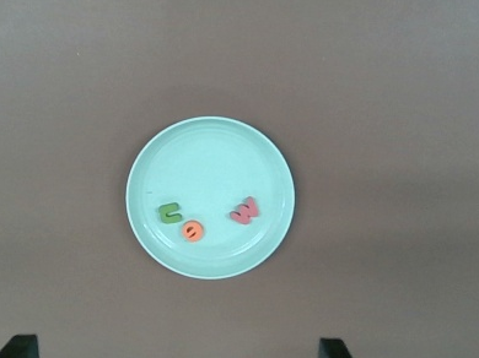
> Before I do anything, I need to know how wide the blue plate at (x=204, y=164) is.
0.199 m
